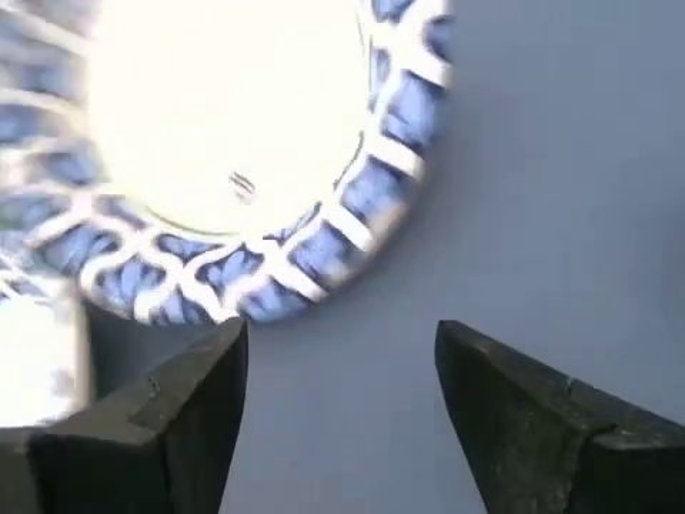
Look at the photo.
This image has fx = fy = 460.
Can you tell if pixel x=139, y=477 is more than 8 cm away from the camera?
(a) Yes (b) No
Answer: b
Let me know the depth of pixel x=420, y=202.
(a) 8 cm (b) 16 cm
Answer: b
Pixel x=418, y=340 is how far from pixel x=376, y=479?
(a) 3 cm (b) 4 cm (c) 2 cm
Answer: b
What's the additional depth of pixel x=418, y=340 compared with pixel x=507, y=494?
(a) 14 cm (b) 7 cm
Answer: b
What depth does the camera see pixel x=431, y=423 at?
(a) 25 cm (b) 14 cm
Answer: b
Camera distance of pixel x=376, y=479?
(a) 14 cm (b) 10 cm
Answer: a
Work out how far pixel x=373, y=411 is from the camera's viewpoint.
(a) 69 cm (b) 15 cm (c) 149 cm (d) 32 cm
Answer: b
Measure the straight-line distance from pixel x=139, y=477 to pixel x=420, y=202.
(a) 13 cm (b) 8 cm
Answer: a
